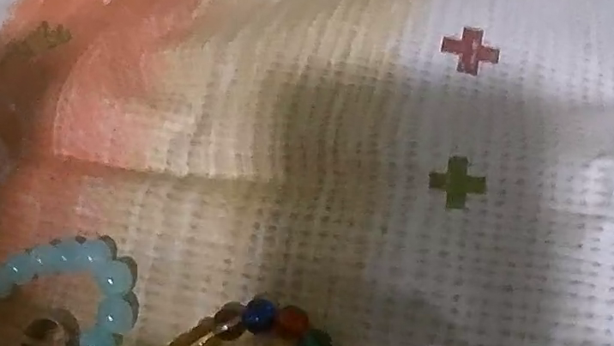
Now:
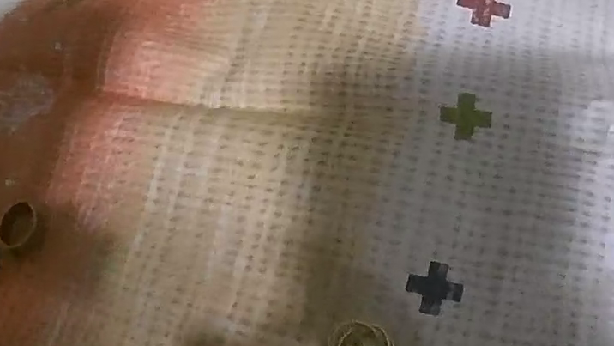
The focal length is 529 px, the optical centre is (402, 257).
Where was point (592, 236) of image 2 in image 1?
[598, 310]
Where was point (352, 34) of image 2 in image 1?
[328, 88]
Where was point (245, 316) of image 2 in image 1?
out of view
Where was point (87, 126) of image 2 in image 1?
[50, 201]
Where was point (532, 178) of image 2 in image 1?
[532, 248]
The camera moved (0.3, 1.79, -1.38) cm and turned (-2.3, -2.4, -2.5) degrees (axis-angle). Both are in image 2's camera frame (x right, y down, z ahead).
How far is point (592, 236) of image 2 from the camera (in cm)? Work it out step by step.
Same point in image 1: (598, 310)
Lens distortion: too large to triangulate
Depth by eye ≈ 15.2 cm
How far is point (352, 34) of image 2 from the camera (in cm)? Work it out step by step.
Same point in image 1: (328, 88)
Lens distortion: too large to triangulate
Depth by eye ≈ 18.0 cm
